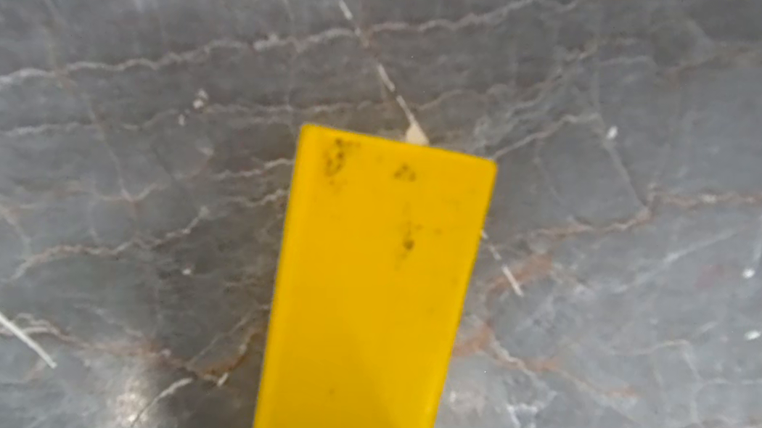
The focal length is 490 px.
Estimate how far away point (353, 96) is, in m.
0.082
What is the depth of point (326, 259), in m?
0.071
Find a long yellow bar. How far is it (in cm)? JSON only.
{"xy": [384, 214], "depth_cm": 7.0}
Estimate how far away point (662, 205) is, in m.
0.092
